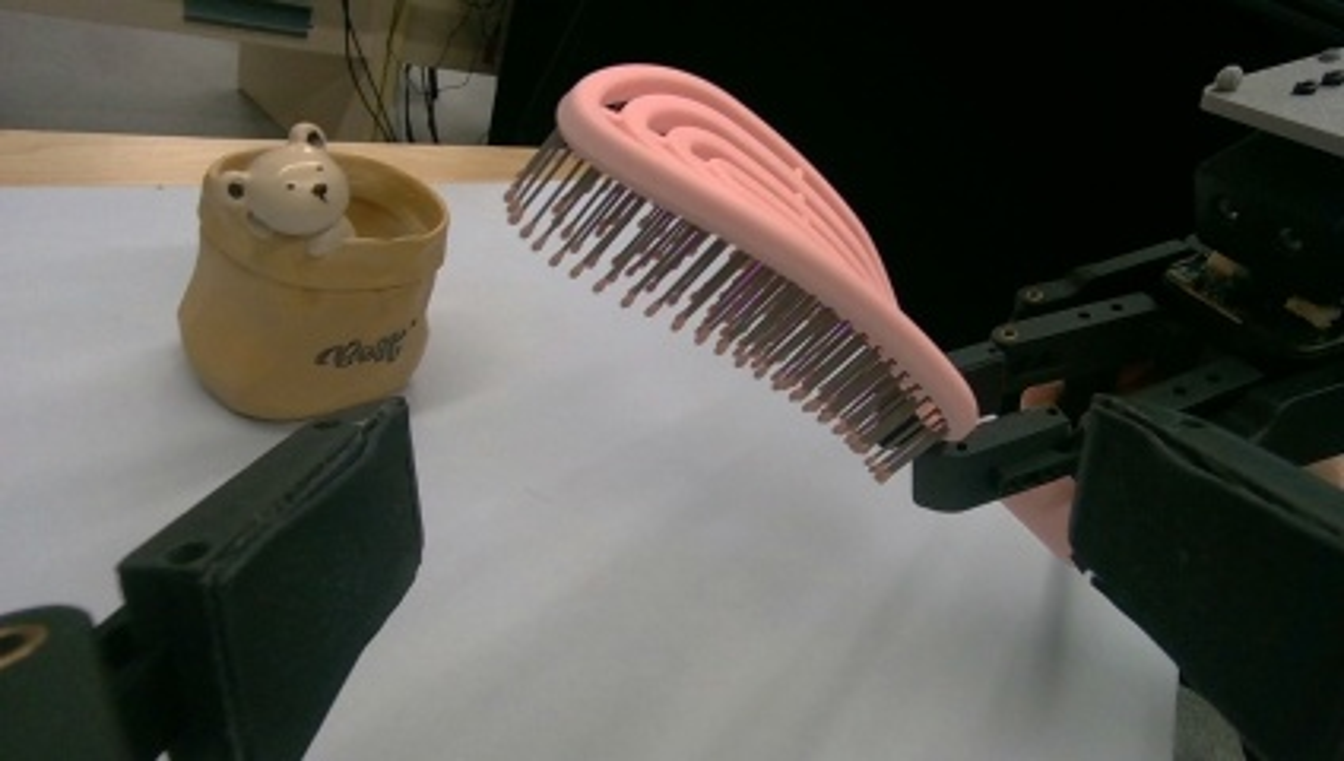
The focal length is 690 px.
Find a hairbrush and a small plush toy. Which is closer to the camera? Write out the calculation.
Hairbrush: pixel (664, 198), depth ≈ 11.9 cm
Small plush toy: pixel (293, 188), depth ≈ 19.6 cm
Compare the depths: 11.9 < 19.6
Closer to the camera: hairbrush
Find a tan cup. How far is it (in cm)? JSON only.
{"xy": [305, 325], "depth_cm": 22.7}
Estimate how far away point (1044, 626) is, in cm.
33.4
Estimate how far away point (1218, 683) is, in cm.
7.0
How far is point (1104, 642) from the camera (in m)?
0.342
